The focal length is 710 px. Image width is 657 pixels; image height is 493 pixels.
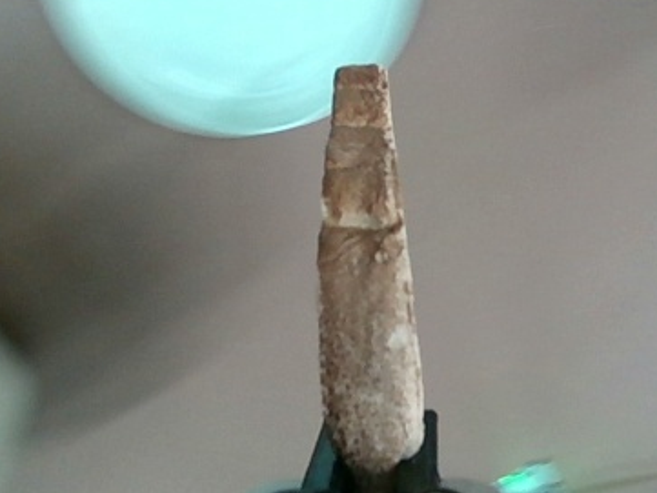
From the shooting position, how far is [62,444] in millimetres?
561

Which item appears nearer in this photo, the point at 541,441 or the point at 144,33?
the point at 144,33

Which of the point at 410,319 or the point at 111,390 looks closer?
the point at 410,319

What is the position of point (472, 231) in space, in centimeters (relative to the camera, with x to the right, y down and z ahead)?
(11.1, -1.1, 53.4)

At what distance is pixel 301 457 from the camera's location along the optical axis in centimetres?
60.7

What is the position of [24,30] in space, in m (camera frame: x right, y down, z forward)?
(-0.174, -0.126, 0.423)

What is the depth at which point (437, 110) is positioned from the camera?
0.483 metres

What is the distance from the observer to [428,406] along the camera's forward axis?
0.606m

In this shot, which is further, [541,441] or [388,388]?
[541,441]

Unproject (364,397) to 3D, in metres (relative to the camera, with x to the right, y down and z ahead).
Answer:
(0.007, 0.027, 0.129)

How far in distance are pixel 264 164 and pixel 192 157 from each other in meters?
0.047

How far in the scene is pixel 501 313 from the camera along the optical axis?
1.884ft

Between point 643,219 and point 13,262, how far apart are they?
46.6 cm

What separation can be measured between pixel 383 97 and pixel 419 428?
0.069 m

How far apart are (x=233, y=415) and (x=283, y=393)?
1.60 inches

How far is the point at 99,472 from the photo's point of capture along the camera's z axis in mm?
578

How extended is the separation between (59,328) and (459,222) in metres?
0.290

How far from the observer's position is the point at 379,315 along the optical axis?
128 millimetres

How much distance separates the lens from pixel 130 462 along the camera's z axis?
57.9 cm

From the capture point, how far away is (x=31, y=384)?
0.533m

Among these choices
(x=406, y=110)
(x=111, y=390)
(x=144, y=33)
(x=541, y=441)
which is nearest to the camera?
(x=144, y=33)

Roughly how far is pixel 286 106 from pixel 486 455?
38.0cm

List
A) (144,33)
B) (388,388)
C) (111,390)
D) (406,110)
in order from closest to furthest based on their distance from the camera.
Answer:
(388,388) < (144,33) < (406,110) < (111,390)
